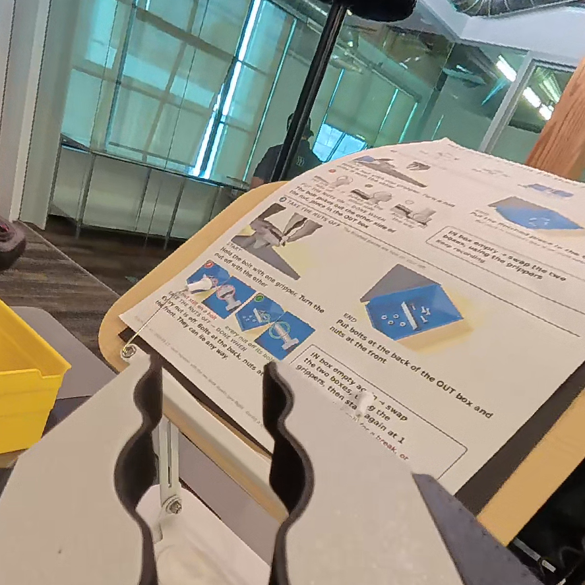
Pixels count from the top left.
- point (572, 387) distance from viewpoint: 13.1 in
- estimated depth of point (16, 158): 196.7 in
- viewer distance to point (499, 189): 20.3 in
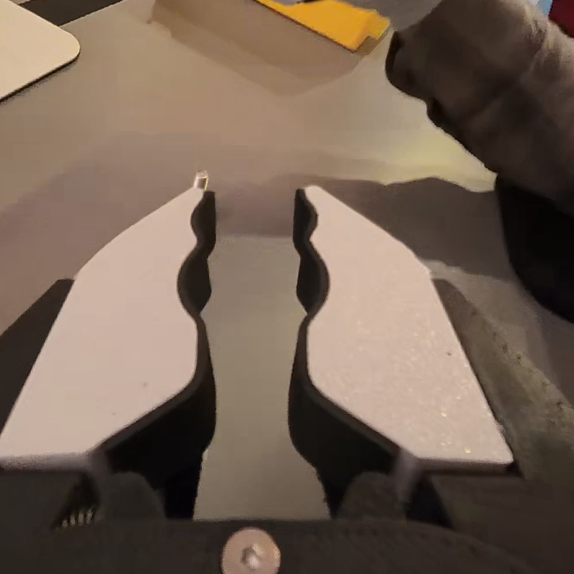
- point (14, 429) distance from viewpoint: 2.6 in
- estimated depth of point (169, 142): 14.2 in
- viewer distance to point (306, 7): 19.5 in
